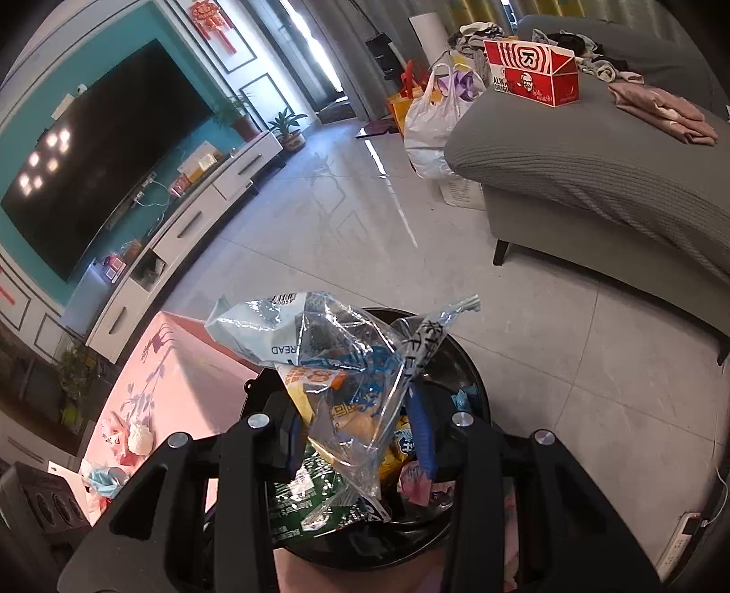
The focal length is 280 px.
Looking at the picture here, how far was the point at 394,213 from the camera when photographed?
3.368 feet

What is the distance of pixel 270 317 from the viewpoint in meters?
0.107

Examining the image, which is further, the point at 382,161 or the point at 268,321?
the point at 382,161

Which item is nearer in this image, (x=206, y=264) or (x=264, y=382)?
(x=264, y=382)

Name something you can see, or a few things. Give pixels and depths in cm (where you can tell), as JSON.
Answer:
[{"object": "TV cabinet", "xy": [192, 219], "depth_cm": 157.4}, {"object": "red box", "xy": [529, 73]}, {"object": "grey sofa", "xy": [593, 174]}]

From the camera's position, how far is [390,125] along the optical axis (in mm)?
1564

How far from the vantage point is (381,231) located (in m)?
0.995

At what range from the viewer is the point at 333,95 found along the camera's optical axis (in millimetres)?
2200

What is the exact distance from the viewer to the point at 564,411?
1.412 feet

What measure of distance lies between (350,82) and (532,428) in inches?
85.68

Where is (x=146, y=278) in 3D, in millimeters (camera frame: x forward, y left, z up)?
(1474, 1436, 122)

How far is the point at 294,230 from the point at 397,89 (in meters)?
1.046

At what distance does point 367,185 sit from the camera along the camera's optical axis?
1.241 m

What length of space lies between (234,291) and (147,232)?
3.440 ft

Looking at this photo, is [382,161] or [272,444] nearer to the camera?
[272,444]

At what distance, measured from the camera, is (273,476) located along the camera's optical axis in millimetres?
65

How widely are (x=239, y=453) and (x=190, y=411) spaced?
1.021 feet

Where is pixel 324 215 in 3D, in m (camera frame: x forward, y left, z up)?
(1.241, 0.172, 0.372)
